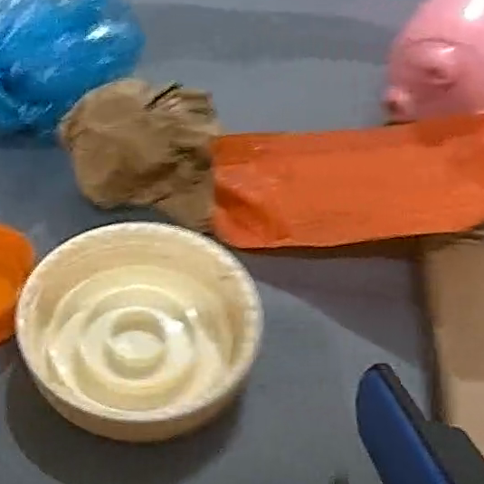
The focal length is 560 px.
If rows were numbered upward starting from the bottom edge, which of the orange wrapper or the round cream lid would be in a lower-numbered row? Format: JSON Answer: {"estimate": "the round cream lid"}
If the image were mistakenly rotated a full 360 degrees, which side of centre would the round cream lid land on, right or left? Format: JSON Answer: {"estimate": "left"}
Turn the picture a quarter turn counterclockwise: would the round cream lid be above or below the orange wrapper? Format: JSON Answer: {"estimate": "below"}
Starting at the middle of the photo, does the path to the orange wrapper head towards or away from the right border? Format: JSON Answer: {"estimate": "towards"}
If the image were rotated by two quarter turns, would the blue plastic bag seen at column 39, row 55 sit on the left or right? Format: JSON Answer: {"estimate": "right"}
